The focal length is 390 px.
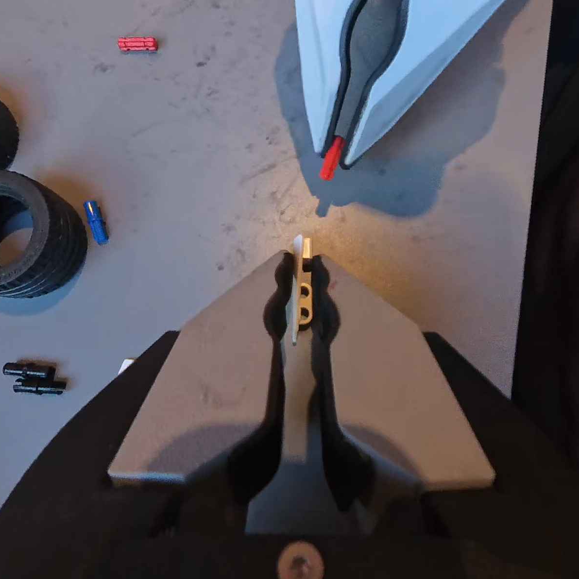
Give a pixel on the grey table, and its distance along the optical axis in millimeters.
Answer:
(191,141), 165 millimeters

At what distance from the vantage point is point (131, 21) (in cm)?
17.4

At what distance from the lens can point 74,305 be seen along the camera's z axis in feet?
0.508

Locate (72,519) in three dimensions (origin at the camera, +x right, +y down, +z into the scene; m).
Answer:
(-0.032, 0.034, 0.059)

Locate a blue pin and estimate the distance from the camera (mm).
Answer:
(95, 222), 155 mm

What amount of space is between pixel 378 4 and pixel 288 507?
211 millimetres

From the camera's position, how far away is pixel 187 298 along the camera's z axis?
0.154m

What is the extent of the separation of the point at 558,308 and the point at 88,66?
0.248 metres

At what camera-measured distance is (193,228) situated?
15.9 centimetres

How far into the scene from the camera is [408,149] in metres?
0.162

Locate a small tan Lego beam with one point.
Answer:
(303, 290)

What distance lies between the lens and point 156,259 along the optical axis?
157 mm

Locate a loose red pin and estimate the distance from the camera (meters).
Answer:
(137,44), 0.167 meters

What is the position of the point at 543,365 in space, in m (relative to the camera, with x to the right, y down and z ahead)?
(0.137, 0.040, 0.204)

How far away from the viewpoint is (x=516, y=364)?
0.748 feet

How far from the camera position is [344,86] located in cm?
12.5
